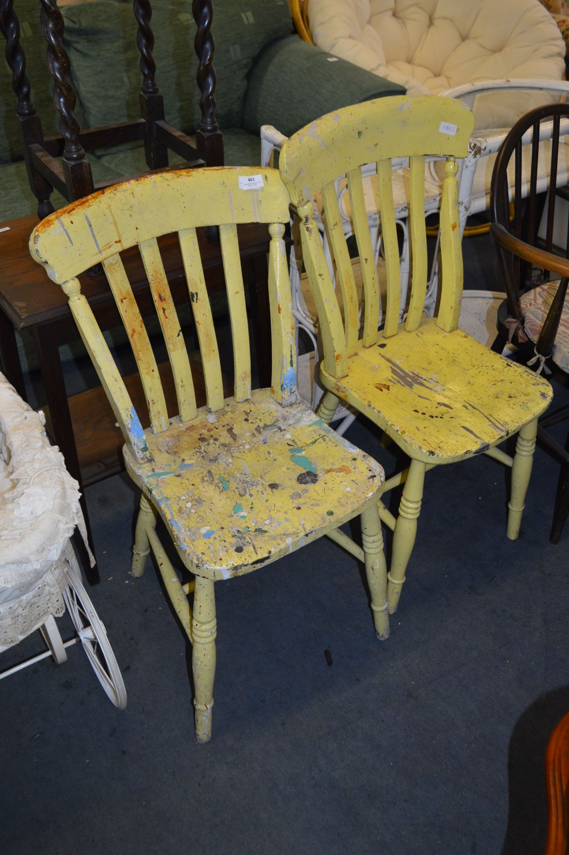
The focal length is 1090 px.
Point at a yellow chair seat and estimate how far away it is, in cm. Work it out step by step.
Position in the image: (246, 484)
Opposite edges: (145, 491), (382, 471)
Apparent size = √((382 − 145)² + (491 − 471)²) = 238 px
Physical size ≈ 39.1 cm
Depth = focal length × physical size / apparent size = 1090 × 39.1 / 238 = 179.1 cm
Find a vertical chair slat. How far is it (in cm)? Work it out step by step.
Position in the image: (169, 328)
Opposite edges: (149, 239), (192, 417)
Apparent size = √((192 − 149)² + (417 − 239)²) = 183 px
Physical size ≈ 30.1 cm
Depth = focal length × physical size / apparent size = 1090 × 30.1 / 183 = 179.3 cm
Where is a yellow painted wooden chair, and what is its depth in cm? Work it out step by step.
Position in the image: (231, 441)
Opposite edges: (145, 176), (210, 736)
Apparent size = √((210 − 145)² + (736 − 176)²) = 564 px
Physical size ≈ 92.1 cm
Depth = focal length × physical size / apparent size = 1090 × 92.1 / 564 = 178.0 cm
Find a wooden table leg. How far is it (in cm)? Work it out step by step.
Position in the image: (64, 426)
Opposite edges: (43, 328), (95, 582)
Apparent size = √((95 − 43)² + (582 − 328)²) = 259 px
Physical size ≈ 44.7 cm
Depth = focal length × physical size / apparent size = 1090 × 44.7 / 259 = 188.1 cm
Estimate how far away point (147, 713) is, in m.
1.95
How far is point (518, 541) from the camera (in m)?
2.26
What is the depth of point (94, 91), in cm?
281.5
